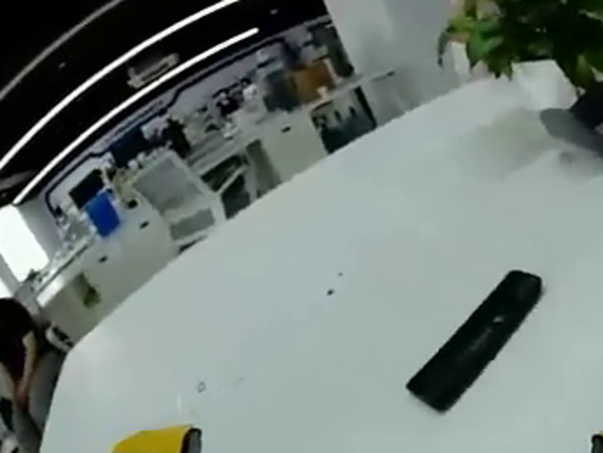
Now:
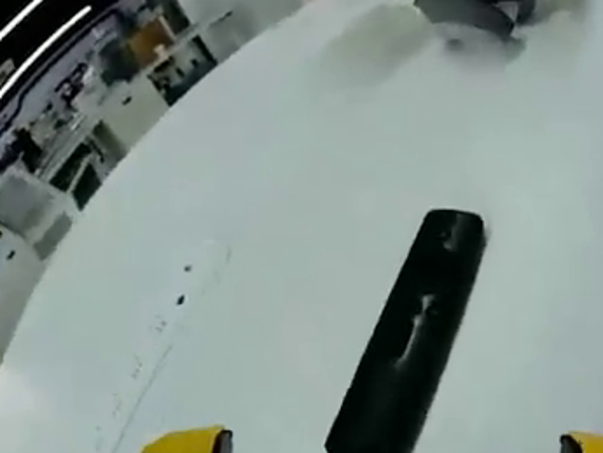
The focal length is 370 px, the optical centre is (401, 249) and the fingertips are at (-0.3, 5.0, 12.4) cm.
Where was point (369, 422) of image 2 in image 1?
[438, 379]
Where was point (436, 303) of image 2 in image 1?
[501, 323]
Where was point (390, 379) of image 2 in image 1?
[458, 358]
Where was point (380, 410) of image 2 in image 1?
[445, 375]
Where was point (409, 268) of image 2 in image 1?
[491, 300]
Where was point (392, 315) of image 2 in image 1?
[472, 324]
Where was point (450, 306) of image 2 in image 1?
[507, 329]
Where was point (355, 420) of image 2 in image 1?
[430, 375]
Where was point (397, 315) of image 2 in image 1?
[476, 324]
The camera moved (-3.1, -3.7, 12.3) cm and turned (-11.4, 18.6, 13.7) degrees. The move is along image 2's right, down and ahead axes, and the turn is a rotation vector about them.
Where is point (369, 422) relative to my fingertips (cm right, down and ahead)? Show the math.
Same point in image 1: (438, 379)
Lens distortion: large, but it has little effect on this depth
With the camera's turn undone = (438, 379) rotated by (11.4, -18.6, -13.7) degrees = (339, 304)
Parallax in y = 304 − 422 = -118 px
Pixels from centre = 304 − 249 = 55 px
Depth = (focal length × move down − pixels from centre × move ahead) / parallax = (370 × (-3.7) − 55 × 12.3) / (-118) = (-1369 − 676.5) / (-118) = -2045.5 / (-118) = 17.3 cm
Right of the camera ≈ -1.6 cm
Down from the camera ≈ 8.7 cm
From the fingertips = (right, down, depth) − fingertips = (-1.6, 8.7, 17.3) − (-0.3, 5.0, 12.4) = (-1.3, 3.7, 4.9) cm
Between the fingers? no
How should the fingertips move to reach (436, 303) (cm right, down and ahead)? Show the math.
Same point in image 1: (501, 323)
Lens distortion: small
With the camera's turn undone = (501, 323) rotated by (11.4, -18.6, -13.7) degrees = (384, 237)
Parallax in y = 237 − 303 = -66 px
Pixels from centre = 237 − 249 = -12 px
Depth = (focal length × move down − pixels from centre × move ahead) / parallax = (370 × (-3.7) − (-12) × 12.3) / (-66) = (-1369 − (-147.6)) / (-66) = -1221.4 / (-66) = 18.5 cm
Right of the camera = (x − centre x) × depth / focal length = (436 − 401) × 18.5 / 370 = 1.8 cm
Down from the camera = (y − centre y) × depth / focal length = (303 − 249) × 18.5 / 370 = 2.7 cm
From the fingertips = (right, down, depth) − fingertips = (1.8, 2.7, 18.5) − (-0.3, 5.0, 12.4) = (2.1, -2.3, 6.1) cm
Between the fingers? no
